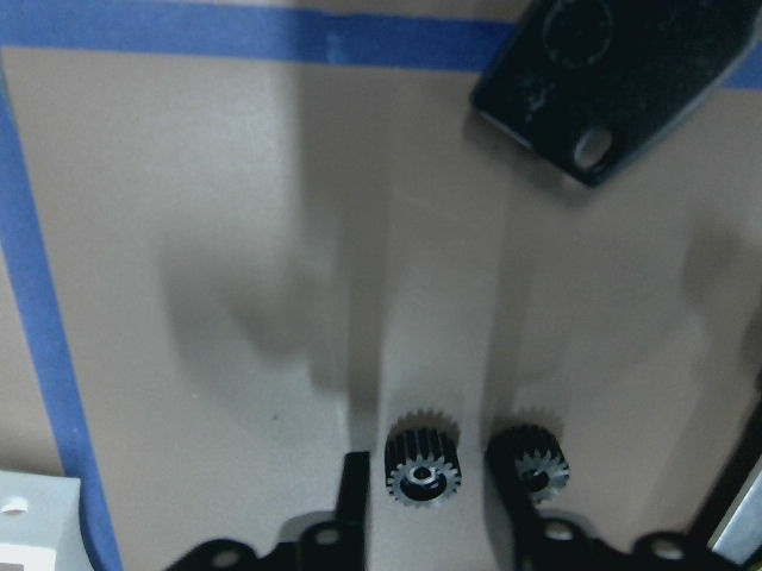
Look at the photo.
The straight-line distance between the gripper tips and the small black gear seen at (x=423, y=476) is 0.3 cm.
